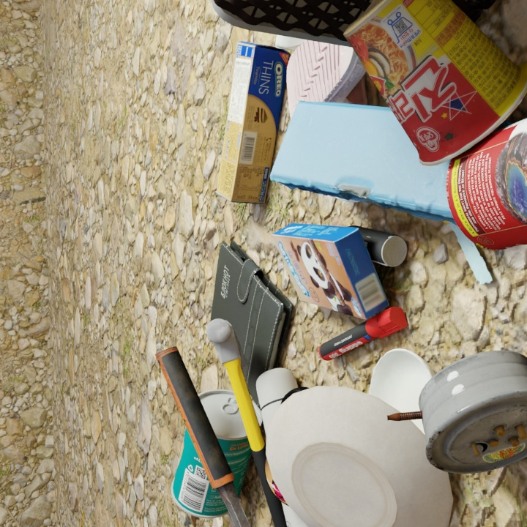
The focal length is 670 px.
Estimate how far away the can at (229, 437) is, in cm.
93.3
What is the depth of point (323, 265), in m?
0.692
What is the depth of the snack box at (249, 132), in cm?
89.9
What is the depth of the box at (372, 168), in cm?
61.0
